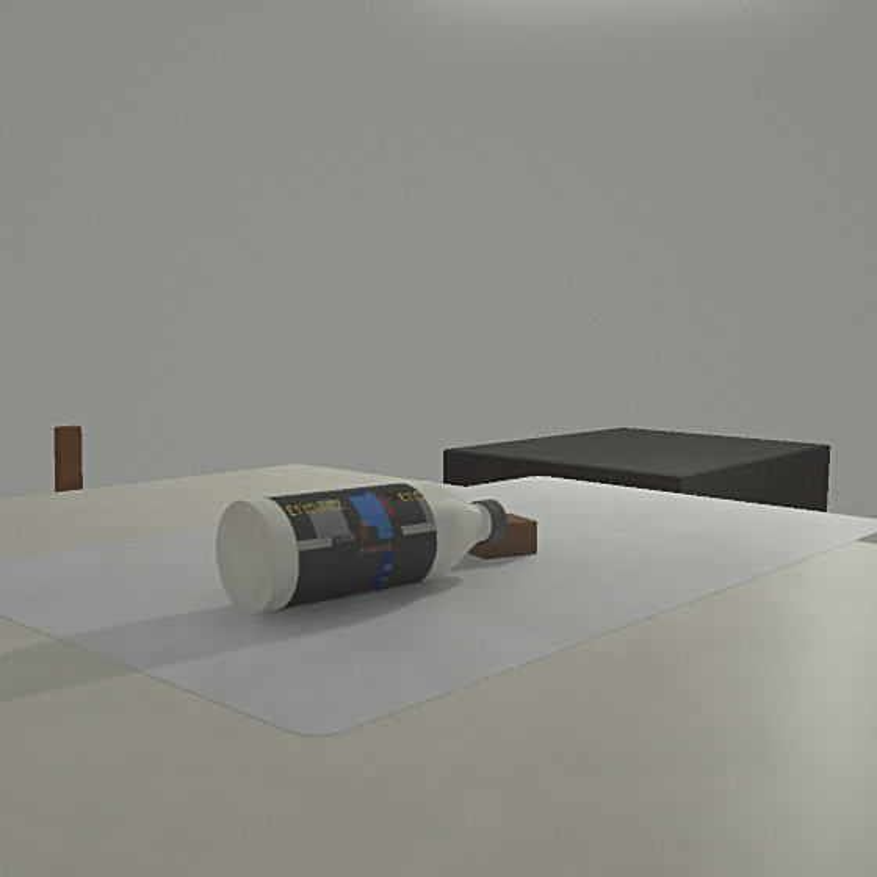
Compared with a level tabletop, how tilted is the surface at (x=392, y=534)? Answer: about 75 degrees
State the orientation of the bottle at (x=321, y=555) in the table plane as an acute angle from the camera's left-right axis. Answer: about 41 degrees
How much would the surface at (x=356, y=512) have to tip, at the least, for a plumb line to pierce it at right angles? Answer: about 45 degrees
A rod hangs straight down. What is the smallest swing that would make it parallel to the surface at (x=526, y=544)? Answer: about 0 degrees
